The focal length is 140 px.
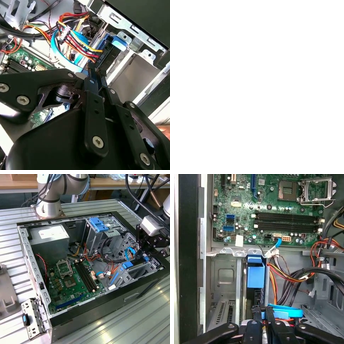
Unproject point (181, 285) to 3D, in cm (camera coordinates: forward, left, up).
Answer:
(14.6, 8.3, -2.9)

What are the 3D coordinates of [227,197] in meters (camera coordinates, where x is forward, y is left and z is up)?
(0.296, 0.067, 0.132)

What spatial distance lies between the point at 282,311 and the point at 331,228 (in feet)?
0.853

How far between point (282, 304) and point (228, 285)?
13.2 cm

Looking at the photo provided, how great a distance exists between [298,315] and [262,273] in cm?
7.4

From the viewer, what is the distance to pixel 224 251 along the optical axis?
16.6 cm

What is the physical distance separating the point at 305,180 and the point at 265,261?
0.235m

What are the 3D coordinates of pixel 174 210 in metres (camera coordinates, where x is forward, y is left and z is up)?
(0.299, 0.186, 0.106)

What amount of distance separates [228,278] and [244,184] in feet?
0.693

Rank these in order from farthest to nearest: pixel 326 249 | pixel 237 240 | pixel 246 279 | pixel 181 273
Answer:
pixel 326 249 → pixel 237 240 → pixel 246 279 → pixel 181 273

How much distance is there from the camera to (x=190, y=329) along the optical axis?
0.497 feet

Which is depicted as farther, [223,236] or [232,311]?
[223,236]

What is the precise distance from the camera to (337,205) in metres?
0.322

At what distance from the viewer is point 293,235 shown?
1.049 feet

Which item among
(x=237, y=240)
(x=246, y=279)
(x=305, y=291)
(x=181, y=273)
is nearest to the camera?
(x=181, y=273)

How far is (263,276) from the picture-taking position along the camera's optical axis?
0.576 feet

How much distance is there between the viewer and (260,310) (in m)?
0.160

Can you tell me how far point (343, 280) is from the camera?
9.35 inches

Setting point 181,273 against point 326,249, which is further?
point 326,249

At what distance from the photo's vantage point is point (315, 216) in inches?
12.63

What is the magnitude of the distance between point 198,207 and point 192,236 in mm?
33

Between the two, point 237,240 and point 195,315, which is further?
point 237,240

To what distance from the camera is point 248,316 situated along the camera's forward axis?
0.182 meters
